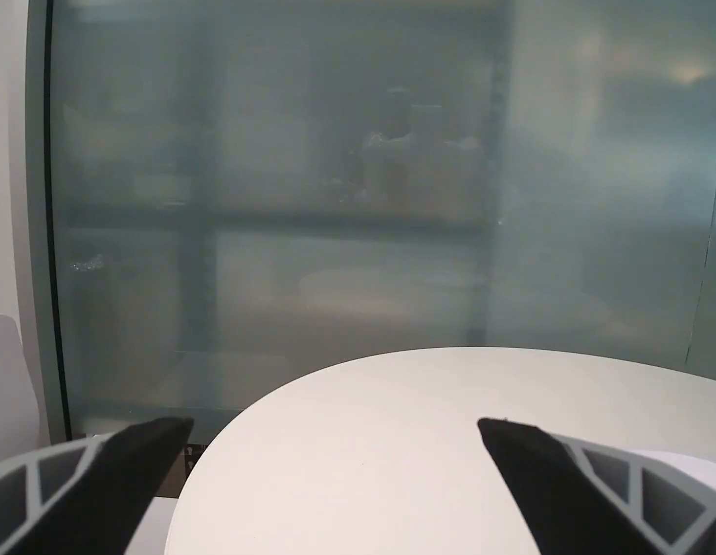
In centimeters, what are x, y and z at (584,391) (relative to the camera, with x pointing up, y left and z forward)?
(-16.8, -34.0, 69.2)

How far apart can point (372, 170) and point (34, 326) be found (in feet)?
2.410

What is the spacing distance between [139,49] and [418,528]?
0.921 metres

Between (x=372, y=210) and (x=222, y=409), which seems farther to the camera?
(x=222, y=409)

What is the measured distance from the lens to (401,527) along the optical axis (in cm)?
37.9

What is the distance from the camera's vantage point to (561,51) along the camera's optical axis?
0.859 metres

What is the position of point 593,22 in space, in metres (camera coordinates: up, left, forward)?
(0.477, -0.441, 0.848)

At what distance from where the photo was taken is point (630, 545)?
0.062 m

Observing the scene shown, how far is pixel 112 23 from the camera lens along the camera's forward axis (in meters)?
0.840

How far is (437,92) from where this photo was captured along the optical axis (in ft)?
2.865

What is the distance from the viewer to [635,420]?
1.975 ft

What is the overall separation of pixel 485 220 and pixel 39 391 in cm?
95.9

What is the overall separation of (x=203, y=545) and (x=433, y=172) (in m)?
0.739

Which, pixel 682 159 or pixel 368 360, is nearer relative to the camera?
pixel 368 360

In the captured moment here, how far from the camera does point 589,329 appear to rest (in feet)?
3.135

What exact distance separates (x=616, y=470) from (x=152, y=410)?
1.063 meters

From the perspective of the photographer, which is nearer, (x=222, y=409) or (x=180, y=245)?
(x=180, y=245)

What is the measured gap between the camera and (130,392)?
0.977m

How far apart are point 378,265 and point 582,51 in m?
0.552

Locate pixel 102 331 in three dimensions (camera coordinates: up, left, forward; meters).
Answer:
(-0.111, 0.535, 0.951)

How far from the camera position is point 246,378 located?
0.972m
